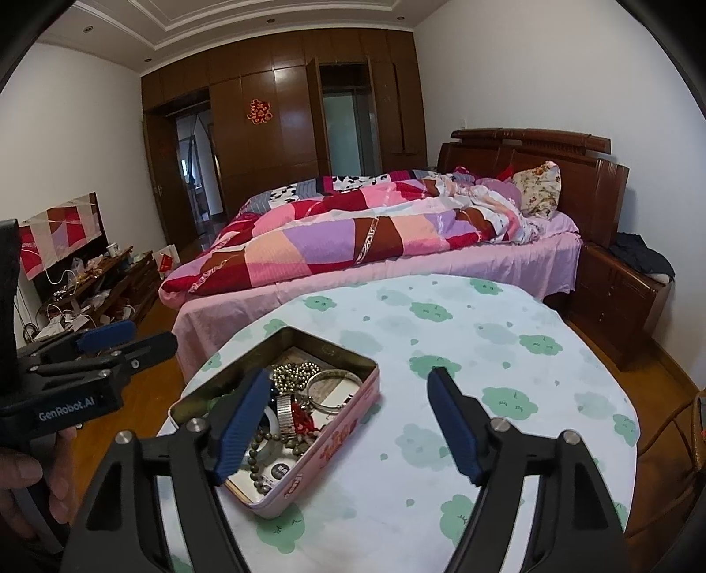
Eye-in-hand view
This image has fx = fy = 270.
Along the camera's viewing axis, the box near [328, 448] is 0.7 feet out.
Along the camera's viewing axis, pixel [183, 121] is 9.8 feet out.
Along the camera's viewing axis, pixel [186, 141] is 10.5 feet out.
